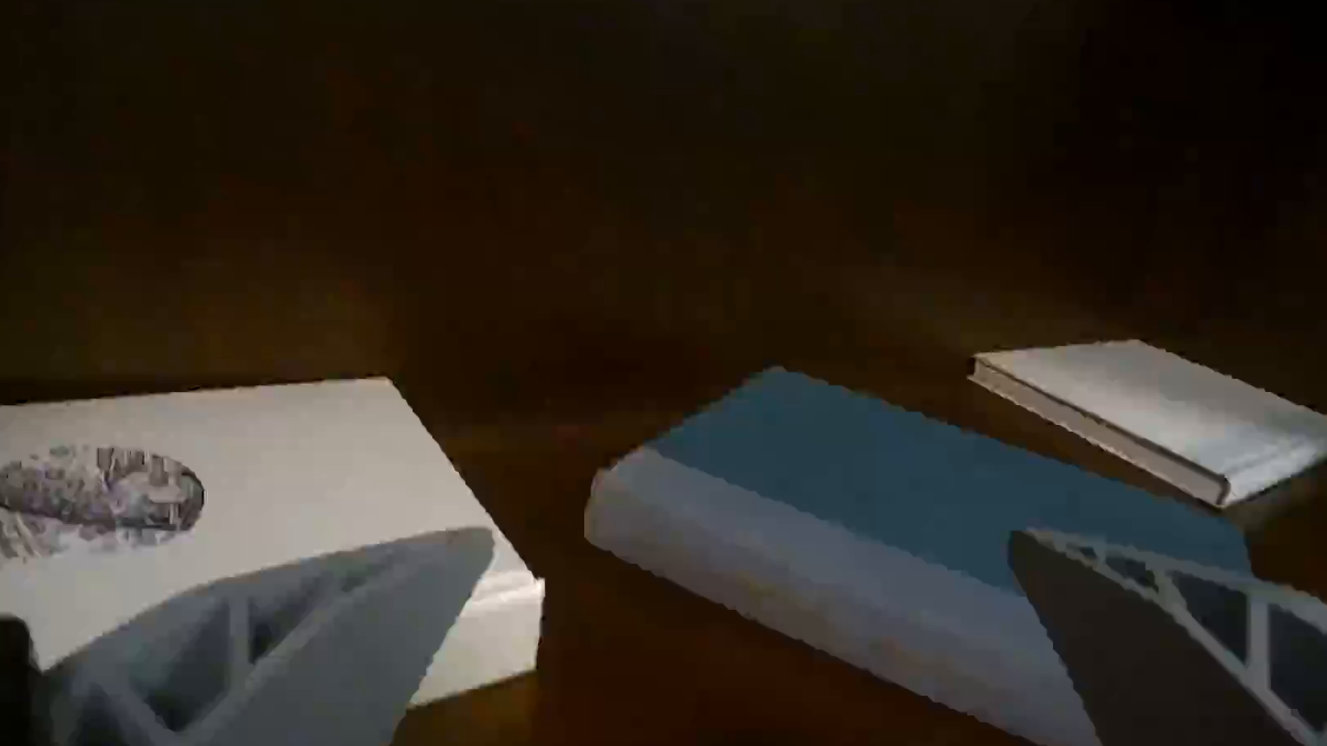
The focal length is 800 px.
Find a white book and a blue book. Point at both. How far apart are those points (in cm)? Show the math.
White book: pixel (1200, 430), depth ≈ 50.1 cm
Blue book: pixel (848, 521), depth ≈ 29.5 cm
Gap in the image plane ≈ 25.6 cm
Depth gap = 50.1 - 29.5 = 20.6 cm
Straight-line distance = √(gap in the image plane² + depth gap²) = √(25.6² + 20.6²) = 32.9 cm
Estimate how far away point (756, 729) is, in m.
0.232
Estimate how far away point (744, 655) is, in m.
0.262
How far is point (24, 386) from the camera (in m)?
0.261
